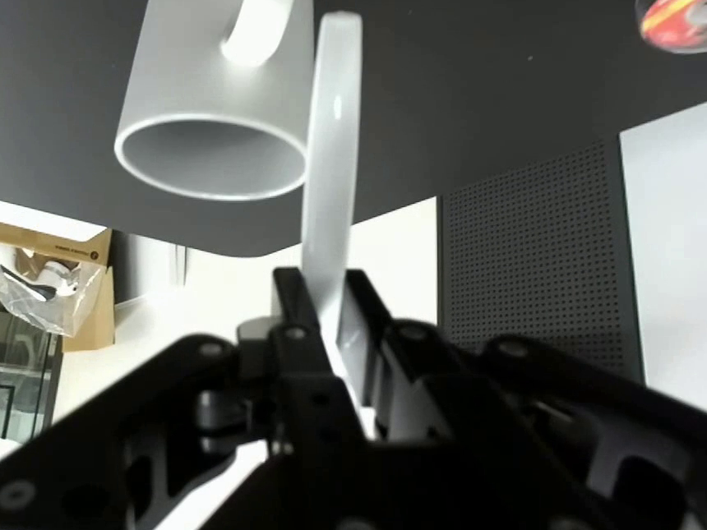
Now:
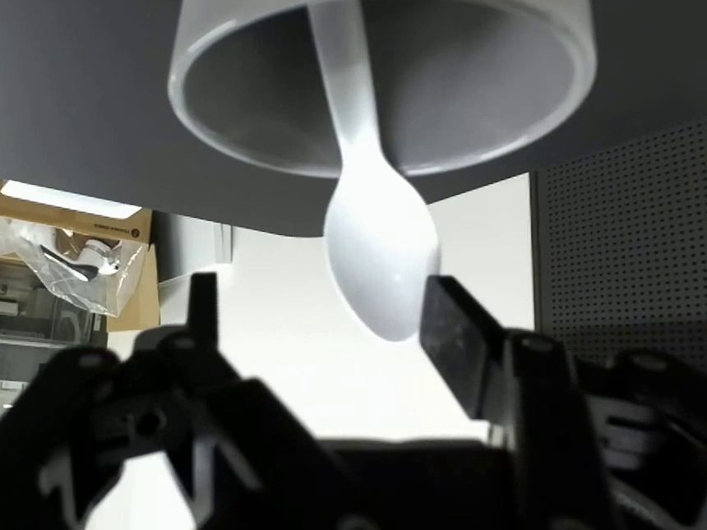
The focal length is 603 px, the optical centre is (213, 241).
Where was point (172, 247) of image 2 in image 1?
[129, 271]
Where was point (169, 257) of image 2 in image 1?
[126, 280]
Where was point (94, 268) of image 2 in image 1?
[52, 289]
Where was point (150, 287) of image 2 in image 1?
[106, 308]
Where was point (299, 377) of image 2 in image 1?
hidden
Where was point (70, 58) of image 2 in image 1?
[53, 105]
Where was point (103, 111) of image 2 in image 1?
[75, 144]
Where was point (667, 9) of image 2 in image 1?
[462, 97]
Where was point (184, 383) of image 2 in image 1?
on the gripper
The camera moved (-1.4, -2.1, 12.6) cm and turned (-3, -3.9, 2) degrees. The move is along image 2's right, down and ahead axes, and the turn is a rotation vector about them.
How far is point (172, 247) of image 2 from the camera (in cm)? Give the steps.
Match in image 1: (129, 271)
Lens distortion: small
With the camera's turn undone = (129, 271) rotated by (3, 3.9, -2) degrees = (171, 241)
Parallax in y = 241 - 247 = -6 px, too small to triangulate
Depth ≈ 214.1 cm
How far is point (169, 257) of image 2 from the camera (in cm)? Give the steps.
Match in image 1: (126, 280)
Lens distortion: small
With the camera's turn undone = (126, 280) rotated by (3, 3.9, -2) degrees = (169, 250)
Parallax in y = 250 - 257 = -7 px, too small to triangulate
Depth ≈ 216.7 cm
